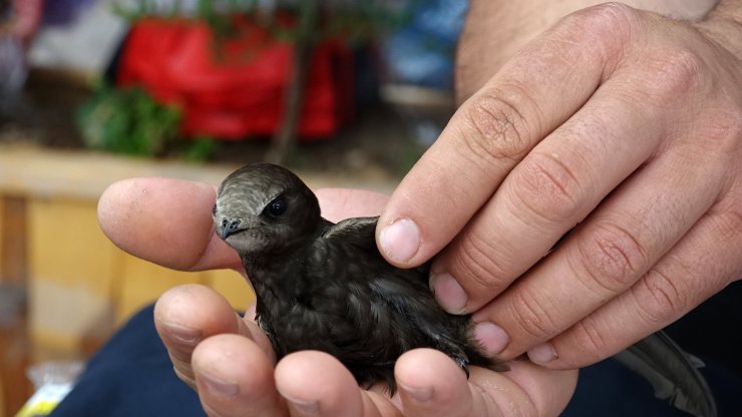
the green plant located at (127, 121) camera distance = 1.73 meters.
the surface at (593, 37) range from camera = 0.79 meters.
estimated 3D distance, the green plant located at (127, 121) to the surface at (593, 37) = 1.05 meters.
the surface at (128, 103) depth (from camera) = 1.76 meters.
the surface at (18, 31) range from camera = 1.85 meters.
the surface at (239, 126) range from camera = 1.75 meters.
